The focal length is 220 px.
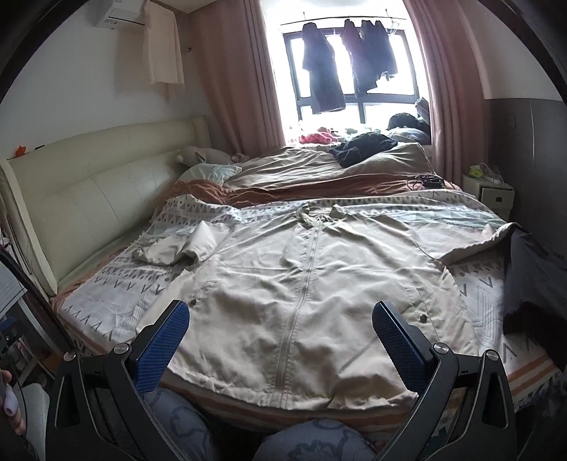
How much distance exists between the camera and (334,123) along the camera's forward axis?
7.631 feet

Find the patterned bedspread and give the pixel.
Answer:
(117, 284)

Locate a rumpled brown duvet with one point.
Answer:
(319, 170)

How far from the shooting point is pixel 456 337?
0.802 feet

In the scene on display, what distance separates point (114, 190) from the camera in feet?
3.117

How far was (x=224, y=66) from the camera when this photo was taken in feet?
4.793

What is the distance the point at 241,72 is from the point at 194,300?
6.133ft

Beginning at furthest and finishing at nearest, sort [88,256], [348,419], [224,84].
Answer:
[224,84], [88,256], [348,419]

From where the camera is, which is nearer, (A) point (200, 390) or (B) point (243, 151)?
(A) point (200, 390)

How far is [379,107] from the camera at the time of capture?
2169mm

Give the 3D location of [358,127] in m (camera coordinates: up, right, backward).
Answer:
(1.323, 0.903, -2.280)

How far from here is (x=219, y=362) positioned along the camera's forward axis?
30.6cm

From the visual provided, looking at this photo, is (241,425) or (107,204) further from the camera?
(107,204)

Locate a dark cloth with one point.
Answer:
(532, 284)

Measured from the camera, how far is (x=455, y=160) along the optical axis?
140.1cm

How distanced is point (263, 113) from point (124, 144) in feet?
3.748

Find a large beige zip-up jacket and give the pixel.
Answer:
(301, 284)

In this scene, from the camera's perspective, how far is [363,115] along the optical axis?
223.5 centimetres

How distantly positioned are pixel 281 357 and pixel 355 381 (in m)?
0.114

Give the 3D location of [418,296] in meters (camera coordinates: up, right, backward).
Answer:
(-0.104, 0.259, -0.357)

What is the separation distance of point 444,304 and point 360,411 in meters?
0.246
